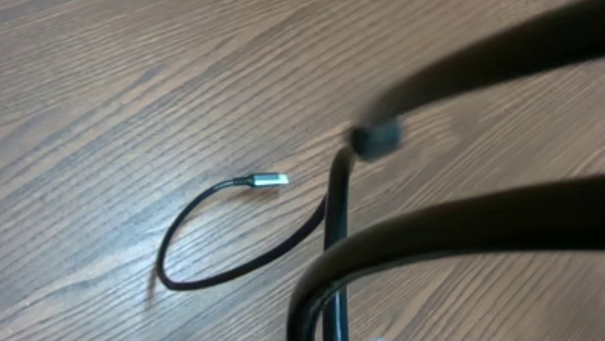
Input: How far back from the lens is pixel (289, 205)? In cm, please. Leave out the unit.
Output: 41.6
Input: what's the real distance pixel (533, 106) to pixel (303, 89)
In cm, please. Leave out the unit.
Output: 26.5
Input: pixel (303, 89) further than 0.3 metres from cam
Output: yep
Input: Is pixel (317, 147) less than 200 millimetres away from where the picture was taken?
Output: nope
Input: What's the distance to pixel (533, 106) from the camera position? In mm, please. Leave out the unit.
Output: 542
